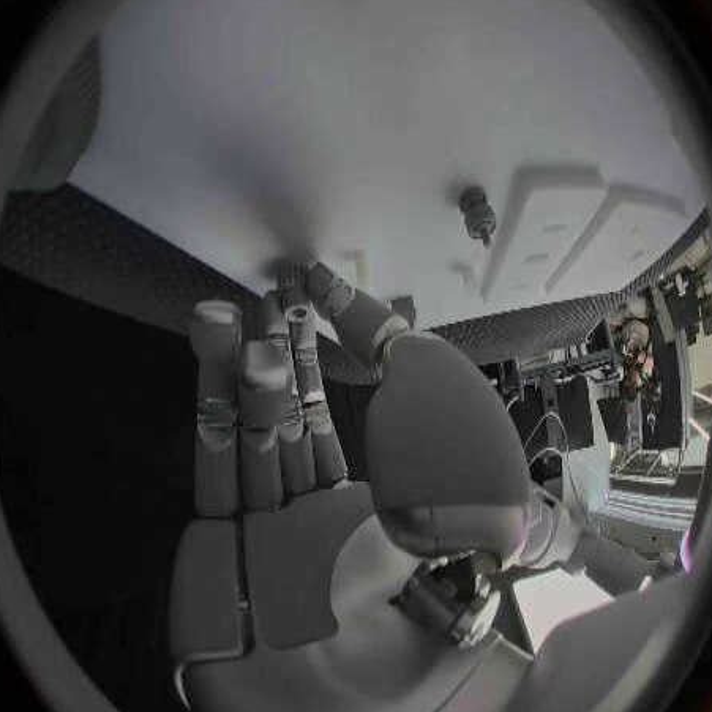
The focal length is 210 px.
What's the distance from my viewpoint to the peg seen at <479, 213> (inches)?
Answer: Roughly 2.9 inches.
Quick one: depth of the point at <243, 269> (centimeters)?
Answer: I'd say 11.1 centimeters.
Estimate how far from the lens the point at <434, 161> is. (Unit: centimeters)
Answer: Roughly 6.5 centimeters.
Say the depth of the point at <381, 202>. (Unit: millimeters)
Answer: About 83 millimeters from the camera.
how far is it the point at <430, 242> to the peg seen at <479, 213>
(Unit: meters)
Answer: That's roughly 0.036 meters.
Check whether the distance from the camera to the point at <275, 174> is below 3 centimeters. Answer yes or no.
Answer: no
